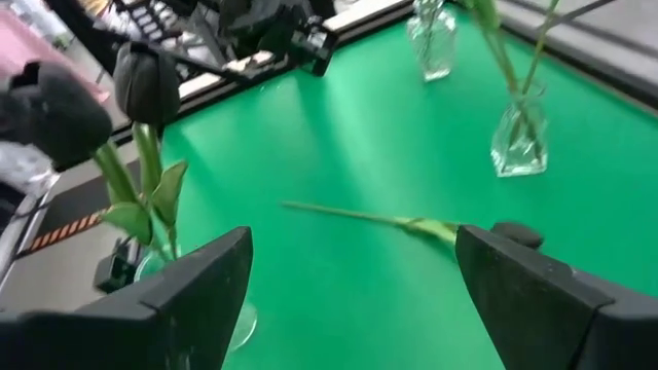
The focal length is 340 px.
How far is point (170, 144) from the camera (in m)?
0.75
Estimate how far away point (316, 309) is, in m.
0.39
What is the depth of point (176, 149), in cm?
72.5
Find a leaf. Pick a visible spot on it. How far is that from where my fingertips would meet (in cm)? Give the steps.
Where the fingertips would meet: pixel (360, 241), depth ~ 10.9 cm
Leaf: pixel (126, 215), depth ~ 18.2 cm
Ahead = object depth - fingertip depth = 18.2 - 10.9 = 7.3 cm
Right of the fingertips ~ -12.0 cm
Down from the fingertips ~ -0.2 cm
Distance = sqrt(ahead**2 + right**2 + down**2) = sqrt(7.3**2 + (-12.0)**2 + (-0.2)**2) = 14.0 cm
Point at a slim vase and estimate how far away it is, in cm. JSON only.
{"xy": [519, 148], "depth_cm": 40.9}
